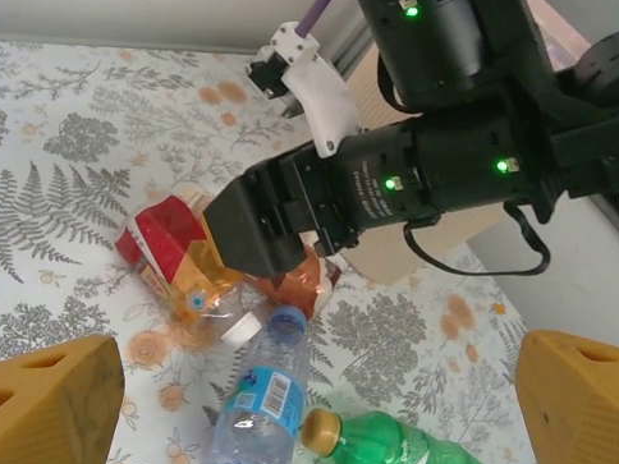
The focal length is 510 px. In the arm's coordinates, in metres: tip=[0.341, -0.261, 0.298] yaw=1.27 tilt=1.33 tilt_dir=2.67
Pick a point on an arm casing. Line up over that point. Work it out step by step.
Arm casing: at (455, 178)
Spot straight below the gripper: below the picture
Offset right in the picture ~ 0.103 m
Offset up in the picture ~ 0.134 m
Picture right, in the arm's axes = (cos(yaw), sin(yaw)) = (cos(1.27), sin(1.27)) = (0.296, 0.955)
Picture up, in the arm's axes = (-sin(yaw), cos(yaw)) = (-0.955, 0.296)
Move = offset right * picture right + offset up * picture up = 0.103 * (0.296, 0.955) + 0.134 * (-0.955, 0.296) = (-0.097, 0.138) m
Goal = tip + move = (0.341, -0.261) + (-0.097, 0.138) = (0.244, -0.123) m
Length of the move = sqrt((-0.097)**2 + 0.138**2) = 0.169 m
Lined up to begin with (within 0.02 m)? 0.169 >= 0.02, so no
